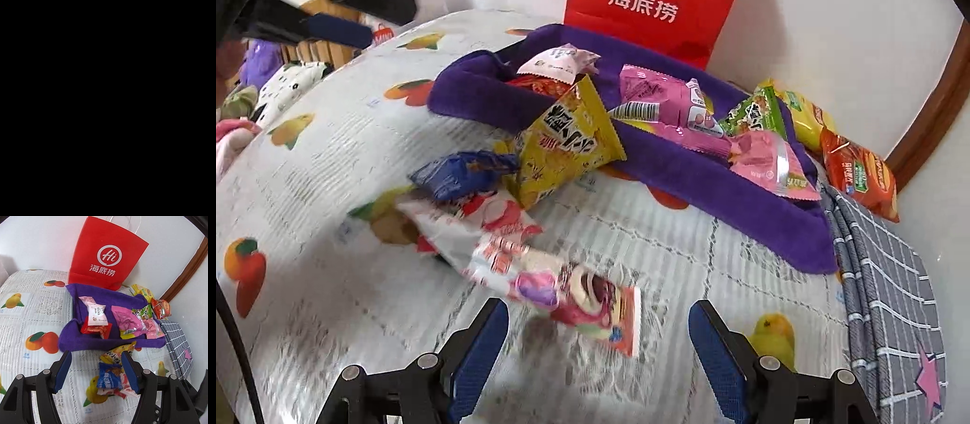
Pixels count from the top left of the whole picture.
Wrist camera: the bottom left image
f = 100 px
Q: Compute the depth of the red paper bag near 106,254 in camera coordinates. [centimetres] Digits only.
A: 27.4
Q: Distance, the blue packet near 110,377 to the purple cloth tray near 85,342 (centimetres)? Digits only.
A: 8.9
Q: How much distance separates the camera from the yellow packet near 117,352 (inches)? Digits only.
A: 8.3
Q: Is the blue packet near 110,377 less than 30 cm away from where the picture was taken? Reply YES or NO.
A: YES.
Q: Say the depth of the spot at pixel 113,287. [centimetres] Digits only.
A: 41.0
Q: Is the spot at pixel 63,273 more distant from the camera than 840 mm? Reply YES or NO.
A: NO.
